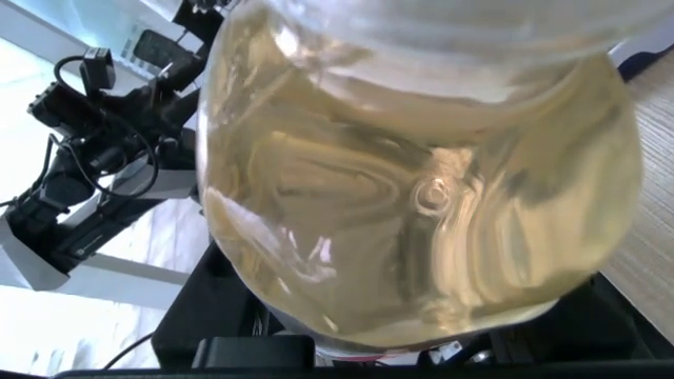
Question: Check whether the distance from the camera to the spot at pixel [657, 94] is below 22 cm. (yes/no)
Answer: No

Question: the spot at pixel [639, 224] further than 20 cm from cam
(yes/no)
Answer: Yes

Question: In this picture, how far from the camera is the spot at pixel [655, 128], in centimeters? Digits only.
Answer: 35

